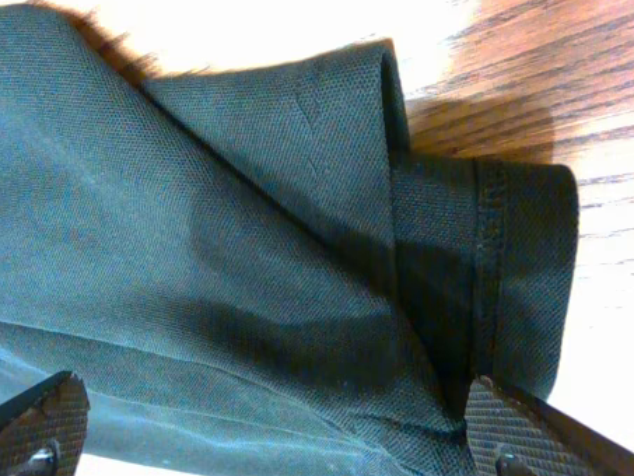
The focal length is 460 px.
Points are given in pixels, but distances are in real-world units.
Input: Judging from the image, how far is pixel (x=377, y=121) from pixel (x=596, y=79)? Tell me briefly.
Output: About 5.0 centimeters.
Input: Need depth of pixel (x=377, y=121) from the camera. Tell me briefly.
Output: Looks like 11.5 centimeters.
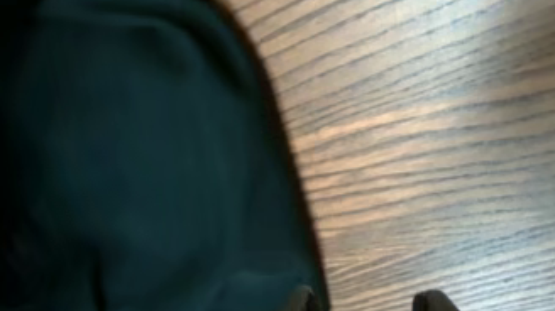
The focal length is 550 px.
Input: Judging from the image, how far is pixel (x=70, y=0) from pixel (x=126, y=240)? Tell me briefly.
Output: About 13.6 centimeters.
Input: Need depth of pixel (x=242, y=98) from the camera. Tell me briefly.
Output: Looks like 27.1 centimeters.
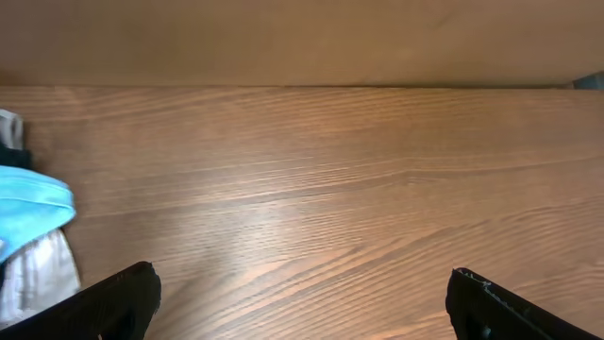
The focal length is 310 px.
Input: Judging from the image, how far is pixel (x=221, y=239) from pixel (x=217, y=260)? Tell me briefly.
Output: About 2.5 centimeters.
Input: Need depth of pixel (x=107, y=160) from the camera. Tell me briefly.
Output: Looks like 36.7 centimeters.
